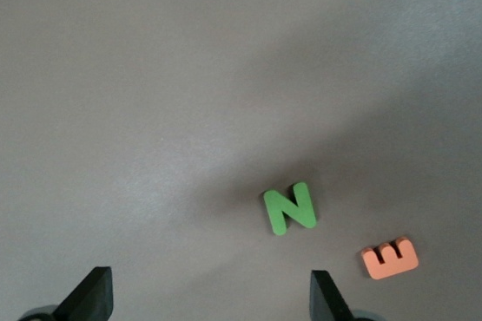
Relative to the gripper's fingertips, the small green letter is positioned 6 cm to the right, 2 cm up and 6 cm forward.
